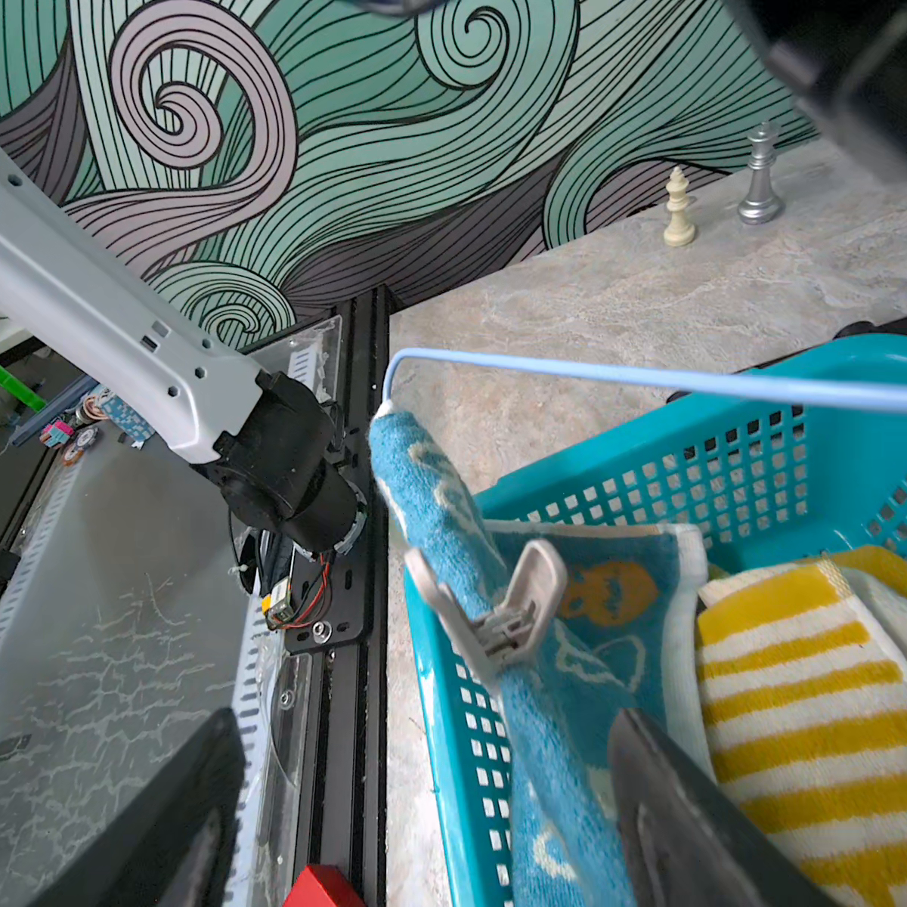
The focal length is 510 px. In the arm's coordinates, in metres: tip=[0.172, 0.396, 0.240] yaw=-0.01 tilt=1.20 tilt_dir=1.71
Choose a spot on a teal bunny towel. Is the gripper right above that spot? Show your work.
Teal bunny towel: at (450, 487)
Going straight down, the gripper lands at: (546, 830)
Gap right in the picture ≈ -0.003 m
Gap up in the picture ≈ 0.083 m
Picture right, in the arm's axes = (cos(yaw), sin(yaw)) = (cos(-0.01), sin(-0.01)) = (1.000, -0.010)
Picture up, in the arm's axes = (-sin(yaw), cos(yaw)) = (0.010, 1.000)
Move = gap right × picture right + gap up × picture up = -0.003 × (1.000, -0.010) + 0.083 × (0.010, 1.000) = (-0.002, 0.083) m
New position = tip + move = (0.172, 0.396) + (-0.002, 0.083) = (0.170, 0.479) m
Distance to move = √((-0.002)² + 0.083²) = 0.083 m
Lined up (within 0.02 m)? 0.083 ≥ 0.02, so no
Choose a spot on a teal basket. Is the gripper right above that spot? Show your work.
Teal basket: at (855, 354)
Going straight down, the gripper lands at: (546, 830)
Gap right in the picture ≈ 0.173 m
Gap up in the picture ≈ 0.165 m
Picture right, in the arm's axes = (cos(yaw), sin(yaw)) = (cos(-0.01), sin(-0.01)) = (1.000, -0.010)
Picture up, in the arm's axes = (-sin(yaw), cos(yaw)) = (0.010, 1.000)
Move = gap right × picture right + gap up × picture up = 0.173 × (1.000, -0.010) + 0.165 × (0.010, 1.000) = (0.175, 0.163) m
New position = tip + move = (0.172, 0.396) + (0.175, 0.163) = (0.347, 0.559) m
Distance to move = √(0.175² + 0.163²) = 0.239 m
Lined up (within 0.02 m)? 0.239 ≥ 0.02, so no
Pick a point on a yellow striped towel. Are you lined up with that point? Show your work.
Yellow striped towel: at (814, 705)
Going straight down, the gripper lands at: (546, 830)
Gap right in the picture ≈ 0.101 m
Gap up in the picture ≈ 0.032 m
Picture right, in the arm's axes = (cos(yaw), sin(yaw)) = (cos(-0.01), sin(-0.01)) = (1.000, -0.010)
Picture up, in the arm's axes = (-sin(yaw), cos(yaw)) = (0.010, 1.000)
Move = gap right × picture right + gap up × picture up = 0.101 × (1.000, -0.010) + 0.032 × (0.010, 1.000) = (0.101, 0.031) m
New position = tip + move = (0.172, 0.396) + (0.101, 0.031) = (0.273, 0.427) m
Distance to move = √(0.101² + 0.031²) = 0.106 m
Lined up (within 0.02 m)? 0.106 ≥ 0.02, so no
